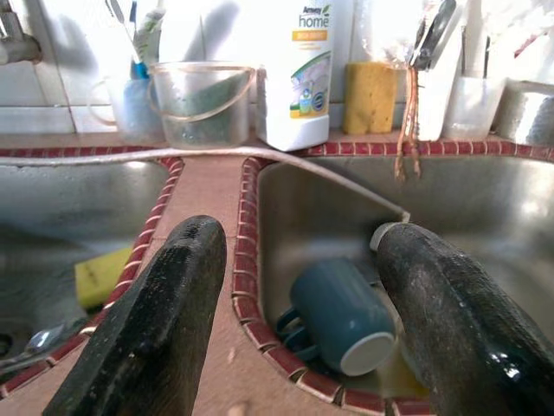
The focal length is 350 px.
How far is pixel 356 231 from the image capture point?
1.592ft

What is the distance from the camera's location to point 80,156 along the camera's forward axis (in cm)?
43.0

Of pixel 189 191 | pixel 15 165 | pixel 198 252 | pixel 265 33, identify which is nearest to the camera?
pixel 198 252

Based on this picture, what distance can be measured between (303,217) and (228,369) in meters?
0.30

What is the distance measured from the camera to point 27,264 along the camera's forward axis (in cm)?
47.0

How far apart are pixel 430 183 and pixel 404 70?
0.15 meters

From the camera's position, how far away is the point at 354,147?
1.478 ft

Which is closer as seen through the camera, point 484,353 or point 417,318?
point 484,353

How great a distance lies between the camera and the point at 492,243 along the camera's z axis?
19.60 inches

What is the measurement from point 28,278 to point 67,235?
0.234 ft

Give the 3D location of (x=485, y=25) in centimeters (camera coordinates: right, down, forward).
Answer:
(23.5, -20.3, 38.8)

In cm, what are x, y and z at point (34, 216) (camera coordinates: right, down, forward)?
(-32.3, 1.4, 45.9)

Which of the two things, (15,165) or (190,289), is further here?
(15,165)

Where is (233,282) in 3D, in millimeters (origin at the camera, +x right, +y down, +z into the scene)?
(-28, 49, 221)

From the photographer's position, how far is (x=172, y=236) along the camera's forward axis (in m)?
0.09

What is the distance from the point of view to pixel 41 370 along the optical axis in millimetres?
168

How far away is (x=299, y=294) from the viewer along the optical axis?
1.198ft

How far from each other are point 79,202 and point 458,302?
1.596 feet

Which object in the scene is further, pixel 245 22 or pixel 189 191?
pixel 245 22

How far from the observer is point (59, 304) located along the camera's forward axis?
0.42 m

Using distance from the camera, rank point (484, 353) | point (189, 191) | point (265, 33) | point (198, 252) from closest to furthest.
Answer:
point (484, 353) → point (198, 252) → point (189, 191) → point (265, 33)

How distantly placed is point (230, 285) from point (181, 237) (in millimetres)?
141

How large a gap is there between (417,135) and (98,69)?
43.6 centimetres
